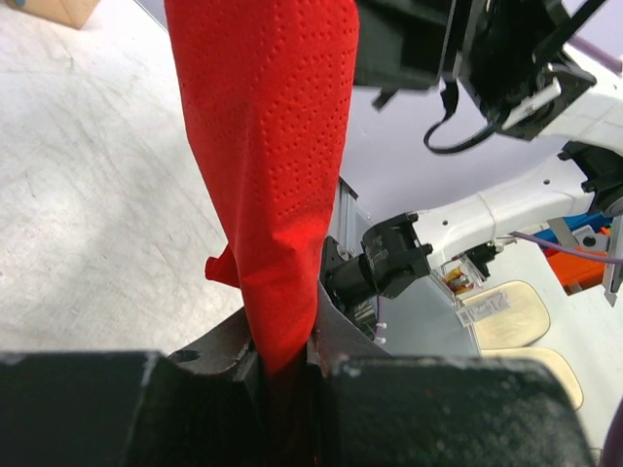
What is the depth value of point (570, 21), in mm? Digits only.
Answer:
217
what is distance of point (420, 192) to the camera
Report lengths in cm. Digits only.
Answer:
79.2
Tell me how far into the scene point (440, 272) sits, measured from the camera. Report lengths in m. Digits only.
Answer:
1.028
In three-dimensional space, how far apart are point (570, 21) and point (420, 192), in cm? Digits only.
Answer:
58.1
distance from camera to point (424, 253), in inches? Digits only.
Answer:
17.6
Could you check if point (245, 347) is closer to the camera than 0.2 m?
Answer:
yes
